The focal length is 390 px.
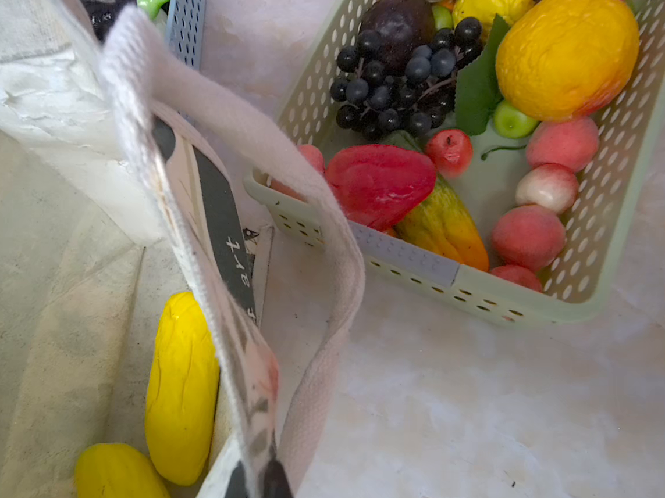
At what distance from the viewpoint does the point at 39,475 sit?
0.21m

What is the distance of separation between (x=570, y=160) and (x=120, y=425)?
36.7 cm

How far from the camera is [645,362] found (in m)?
0.28

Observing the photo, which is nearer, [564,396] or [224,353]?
[224,353]

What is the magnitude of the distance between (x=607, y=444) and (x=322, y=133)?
0.28 meters

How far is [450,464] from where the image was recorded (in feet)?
0.87

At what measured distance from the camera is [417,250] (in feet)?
0.76

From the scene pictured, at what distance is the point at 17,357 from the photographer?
0.21m

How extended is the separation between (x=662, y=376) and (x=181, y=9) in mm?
450

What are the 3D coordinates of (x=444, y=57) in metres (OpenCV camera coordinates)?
(0.078, -0.132, 0.313)

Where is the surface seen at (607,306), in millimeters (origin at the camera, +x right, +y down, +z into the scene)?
(178, 37, 299)

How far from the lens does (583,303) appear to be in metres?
0.22

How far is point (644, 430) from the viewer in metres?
0.27

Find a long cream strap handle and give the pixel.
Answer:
(345, 279)

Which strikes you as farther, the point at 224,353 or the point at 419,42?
the point at 419,42

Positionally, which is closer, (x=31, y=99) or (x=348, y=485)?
(x=31, y=99)

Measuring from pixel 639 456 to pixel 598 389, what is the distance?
3.7 centimetres

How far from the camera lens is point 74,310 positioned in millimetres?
248
